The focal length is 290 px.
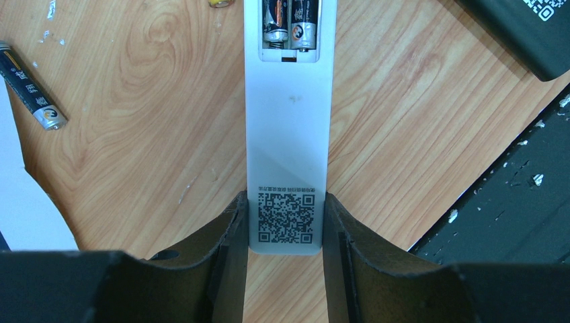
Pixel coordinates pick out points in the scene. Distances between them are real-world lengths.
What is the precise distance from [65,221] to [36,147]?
42 millimetres

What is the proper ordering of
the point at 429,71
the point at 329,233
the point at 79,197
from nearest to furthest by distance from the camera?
the point at 329,233 < the point at 429,71 < the point at 79,197

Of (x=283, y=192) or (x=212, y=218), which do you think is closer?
(x=283, y=192)

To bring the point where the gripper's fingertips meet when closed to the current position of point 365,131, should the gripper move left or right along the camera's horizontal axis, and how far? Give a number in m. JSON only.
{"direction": "right", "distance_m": 0.038}

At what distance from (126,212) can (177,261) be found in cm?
11.2

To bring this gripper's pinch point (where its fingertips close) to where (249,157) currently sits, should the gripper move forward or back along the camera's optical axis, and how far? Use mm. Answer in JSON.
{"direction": "back", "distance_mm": 24}

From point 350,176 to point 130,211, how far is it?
0.392ft

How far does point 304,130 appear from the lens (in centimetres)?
12.1

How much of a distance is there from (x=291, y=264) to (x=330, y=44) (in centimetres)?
11.6

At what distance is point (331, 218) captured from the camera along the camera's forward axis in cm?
11.1

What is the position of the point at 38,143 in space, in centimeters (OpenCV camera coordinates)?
(-12.9, -1.1, 14.8)

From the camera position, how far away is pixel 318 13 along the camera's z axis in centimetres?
10.9

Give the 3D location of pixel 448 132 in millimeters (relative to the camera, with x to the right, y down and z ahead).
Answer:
(76, -15, 139)

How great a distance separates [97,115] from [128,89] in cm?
2.2

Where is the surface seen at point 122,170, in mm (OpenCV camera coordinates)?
(-87, 3, 150)

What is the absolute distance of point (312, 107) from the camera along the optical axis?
0.118 metres

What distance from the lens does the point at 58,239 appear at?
158mm

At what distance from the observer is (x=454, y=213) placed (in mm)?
150

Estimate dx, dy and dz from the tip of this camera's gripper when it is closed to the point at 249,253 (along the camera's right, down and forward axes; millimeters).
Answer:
(-21, 32, 12)

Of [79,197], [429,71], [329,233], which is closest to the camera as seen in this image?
[329,233]

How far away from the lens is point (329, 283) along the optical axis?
0.361ft

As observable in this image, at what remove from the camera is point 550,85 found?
13.2cm

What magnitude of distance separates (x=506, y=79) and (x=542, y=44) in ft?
0.063

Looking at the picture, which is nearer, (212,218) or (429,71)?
(429,71)

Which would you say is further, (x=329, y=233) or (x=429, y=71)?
(x=429, y=71)

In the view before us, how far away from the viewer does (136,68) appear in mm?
136

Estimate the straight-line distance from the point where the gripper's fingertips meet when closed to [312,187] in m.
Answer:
0.026
